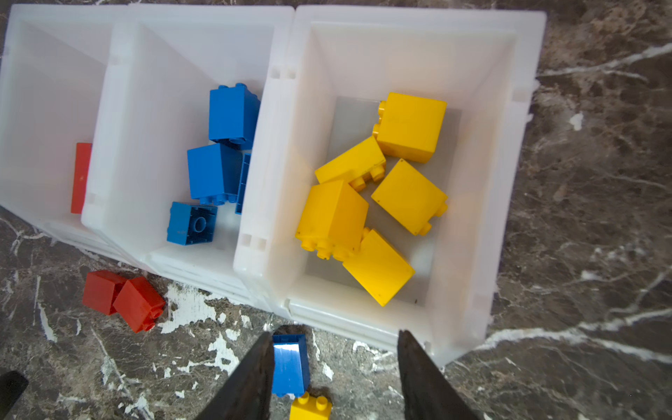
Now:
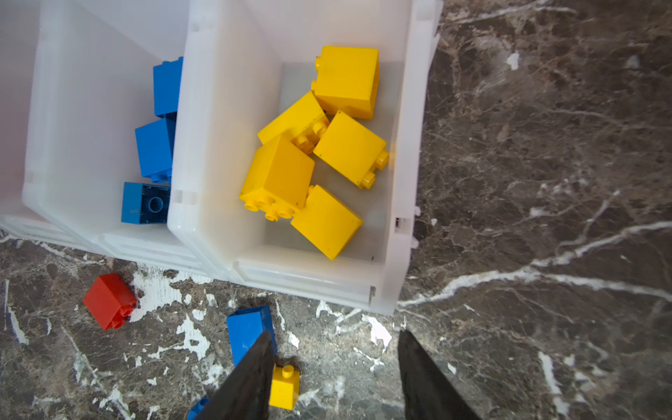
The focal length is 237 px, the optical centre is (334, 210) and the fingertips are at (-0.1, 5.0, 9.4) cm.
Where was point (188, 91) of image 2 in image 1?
[265, 137]
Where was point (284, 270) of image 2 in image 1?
[334, 312]
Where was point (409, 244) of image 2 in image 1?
[486, 321]
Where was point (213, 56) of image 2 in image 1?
[293, 105]
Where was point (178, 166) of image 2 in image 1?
[248, 209]
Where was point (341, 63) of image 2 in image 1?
[407, 111]
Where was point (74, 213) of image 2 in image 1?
[126, 233]
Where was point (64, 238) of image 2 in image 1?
[108, 249]
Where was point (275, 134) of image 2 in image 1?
[334, 175]
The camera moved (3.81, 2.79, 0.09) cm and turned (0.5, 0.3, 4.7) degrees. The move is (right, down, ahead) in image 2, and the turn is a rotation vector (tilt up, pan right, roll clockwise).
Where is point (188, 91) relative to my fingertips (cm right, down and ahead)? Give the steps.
Same point in image 1: (265, 137)
Lens distortion: small
Without the rotation = (265, 137) rotated by (-0.5, -0.3, -4.7) degrees = (258, 145)
Disparity in x = 258 − 188 = 70 px
Pixels from centre = 258 − 334 = -76 px
Depth = (focal length × move right − pixels from centre × move ahead) ÷ disparity = (237 × 3.81 − (-76) × 0.09) ÷ 70 = (902.97 − (-6.84)) ÷ 70 = 909.81 ÷ 70 = 13.0 cm
Right of the camera ≈ -8.0 cm
Down from the camera ≈ -6.1 cm
Offset = (right, down, depth) − fingertips = (-8.0, -6.1, 13.0) − (-0.1, 5.0, 9.4) = (-7.9, -11.1, 3.6) cm
If I closed now, would that point be between the fingertips? no
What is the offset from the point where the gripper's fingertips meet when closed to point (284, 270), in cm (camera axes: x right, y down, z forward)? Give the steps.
Same point in image 1: (334, 312)
Lens distortion: small
Without the rotation = (334, 312) rotated by (-0.5, -0.3, -4.7) degrees = (341, 314)
Disparity in x = 341 − 284 = 57 px
Pixels from centre = 341 − 334 = 7 px
Depth = (focal length × move right − pixels from centre × move ahead) ÷ disparity = (237 × 3.81 − 7 × 0.09) ÷ 57 = (902.97 − 0.63) ÷ 57 = 902.34 ÷ 57 = 15.8 cm
Right of the camera ≈ -3.3 cm
Down from the camera ≈ 3.7 cm
Offset = (right, down, depth) − fingertips = (-3.3, 3.7, 15.8) − (-0.1, 5.0, 9.4) = (-3.2, -1.3, 6.4) cm
If I closed now, would that point be between the fingertips? no
